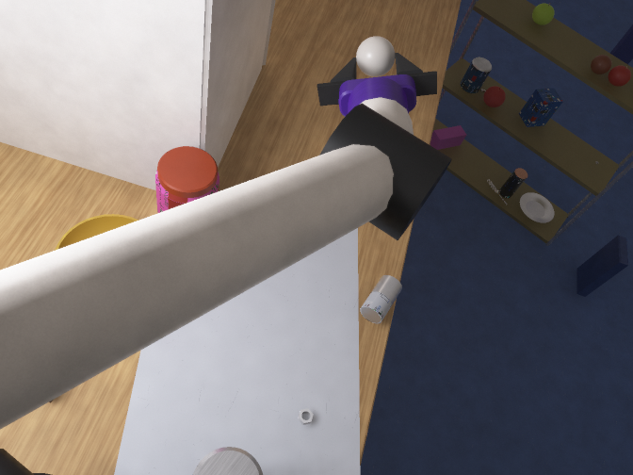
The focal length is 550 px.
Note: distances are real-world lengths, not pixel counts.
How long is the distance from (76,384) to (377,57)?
46.8cm

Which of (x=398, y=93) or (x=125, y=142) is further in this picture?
(x=125, y=142)

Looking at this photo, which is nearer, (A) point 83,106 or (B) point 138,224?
(B) point 138,224

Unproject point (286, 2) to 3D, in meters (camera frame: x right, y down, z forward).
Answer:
(-0.058, -0.462, 1.086)

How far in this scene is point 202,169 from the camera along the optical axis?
66.9 cm

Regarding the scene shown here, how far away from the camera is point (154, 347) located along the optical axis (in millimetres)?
672

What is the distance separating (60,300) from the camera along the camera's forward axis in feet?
0.739

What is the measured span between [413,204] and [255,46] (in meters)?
0.530

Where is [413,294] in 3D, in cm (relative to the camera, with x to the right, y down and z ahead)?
(33.4, 19.5, 189.4)

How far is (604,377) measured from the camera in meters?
1.872

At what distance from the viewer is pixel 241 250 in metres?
0.296

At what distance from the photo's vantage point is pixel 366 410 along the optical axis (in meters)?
0.684

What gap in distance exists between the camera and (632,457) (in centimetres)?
173.8

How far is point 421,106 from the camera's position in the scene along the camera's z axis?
100.3cm

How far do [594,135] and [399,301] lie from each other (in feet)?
4.559

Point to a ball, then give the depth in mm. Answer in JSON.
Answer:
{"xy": [375, 56], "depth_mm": 594}

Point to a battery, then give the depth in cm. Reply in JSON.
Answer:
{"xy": [381, 299], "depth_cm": 73.3}

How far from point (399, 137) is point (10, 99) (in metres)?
0.540

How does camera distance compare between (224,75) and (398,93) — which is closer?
(398,93)
